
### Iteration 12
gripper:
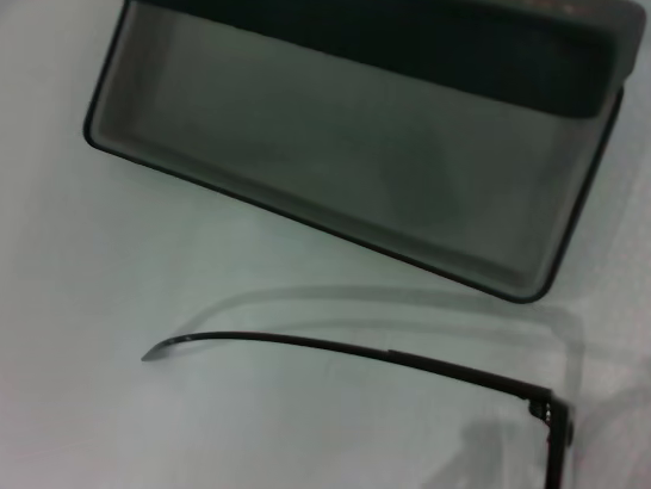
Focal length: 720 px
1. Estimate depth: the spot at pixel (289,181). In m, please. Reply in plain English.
0.217 m from the camera.

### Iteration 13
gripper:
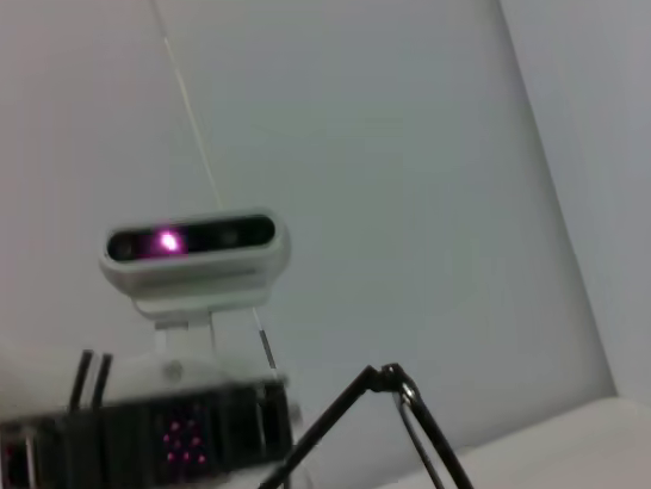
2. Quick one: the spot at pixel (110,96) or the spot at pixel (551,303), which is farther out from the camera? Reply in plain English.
The spot at pixel (551,303) lies farther out.
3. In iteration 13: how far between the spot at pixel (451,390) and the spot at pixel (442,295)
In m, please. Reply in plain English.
I get 0.118 m.
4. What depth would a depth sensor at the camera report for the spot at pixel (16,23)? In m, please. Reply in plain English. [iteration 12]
Looks like 0.264 m.
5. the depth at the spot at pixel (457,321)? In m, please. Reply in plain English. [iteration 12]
Roughly 0.202 m from the viewpoint.
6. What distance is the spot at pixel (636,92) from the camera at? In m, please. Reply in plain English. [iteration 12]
Its depth is about 0.187 m.
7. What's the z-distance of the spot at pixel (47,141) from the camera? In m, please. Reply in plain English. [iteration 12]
Looks like 0.257 m.
